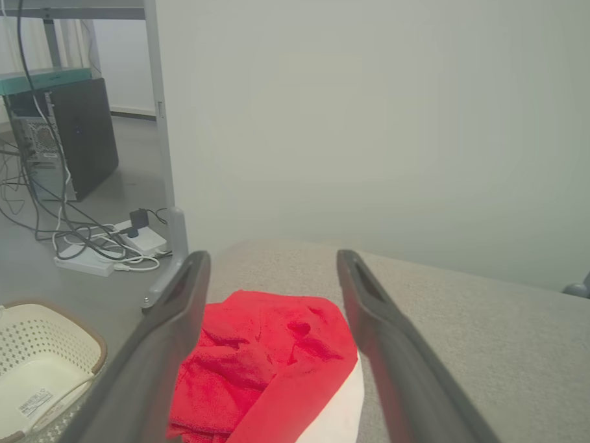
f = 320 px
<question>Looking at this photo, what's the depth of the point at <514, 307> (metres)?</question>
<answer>0.384 m.</answer>
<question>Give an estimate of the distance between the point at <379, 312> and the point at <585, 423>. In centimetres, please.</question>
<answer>30.9 cm.</answer>
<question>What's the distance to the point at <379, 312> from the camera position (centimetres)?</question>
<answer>8.0 cm.</answer>
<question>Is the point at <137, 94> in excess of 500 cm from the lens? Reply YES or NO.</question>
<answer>NO.</answer>
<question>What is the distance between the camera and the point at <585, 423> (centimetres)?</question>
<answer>24.8 cm.</answer>
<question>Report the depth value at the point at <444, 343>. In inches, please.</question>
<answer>12.4 in.</answer>
